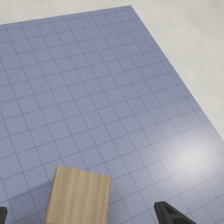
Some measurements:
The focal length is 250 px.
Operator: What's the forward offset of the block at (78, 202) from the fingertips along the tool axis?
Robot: 0.2 in
